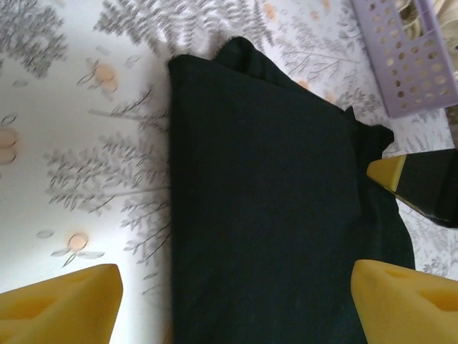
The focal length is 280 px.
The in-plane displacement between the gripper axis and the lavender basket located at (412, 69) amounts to 22.0 cm to the right and 3.7 cm up.
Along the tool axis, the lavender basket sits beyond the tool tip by 29.1 cm.
